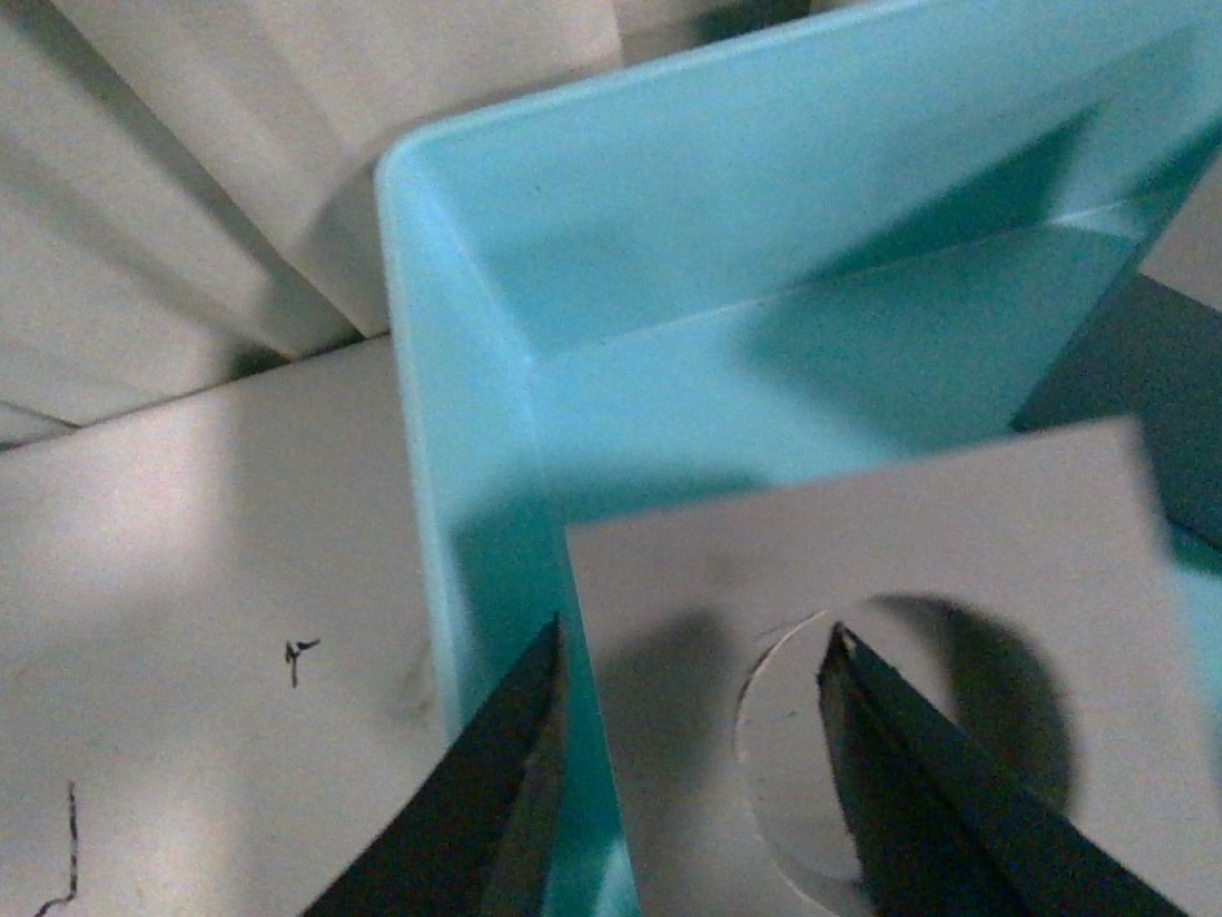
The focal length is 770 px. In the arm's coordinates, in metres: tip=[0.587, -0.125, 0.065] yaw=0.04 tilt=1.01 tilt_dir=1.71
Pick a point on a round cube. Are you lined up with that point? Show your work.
Round cube: pixel (898, 554)
Going straight down, the gripper lands at: (687, 687)
Gap right in the picture ≈ 0.038 m
Gap up in the picture ≈ 0.021 m
Picture right, in the arm's axes = (cos(yaw), sin(yaw)) = (cos(0.04), sin(0.04)) = (0.999, 0.040)
Picture up, in the arm's axes = (-sin(yaw), cos(yaw)) = (-0.040, 0.999)
Move = gap right · picture right + gap up · picture up = 0.038 · (0.999, 0.040) + 0.021 · (-0.040, 0.999) = (0.037, 0.022) m
New position = tip + move = (0.587, -0.125) + (0.037, 0.022) = (0.624, -0.103) m
Distance to move = √(0.037² + 0.022²) = 0.043 m
Lined up (within 0.02 m)? 0.043 ≥ 0.02, so no
